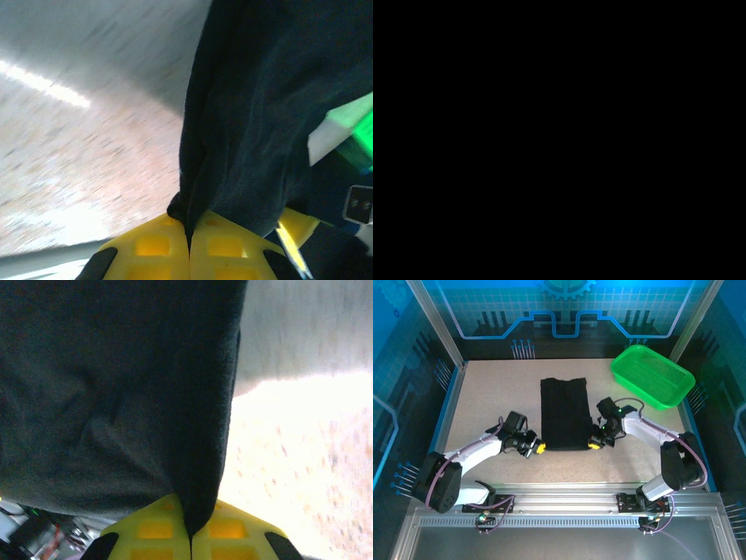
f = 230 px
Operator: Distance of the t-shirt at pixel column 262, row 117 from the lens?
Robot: 17 cm or so.
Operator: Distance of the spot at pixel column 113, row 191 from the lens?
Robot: 17 cm or so.
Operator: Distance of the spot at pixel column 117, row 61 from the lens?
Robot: 9 cm or so.
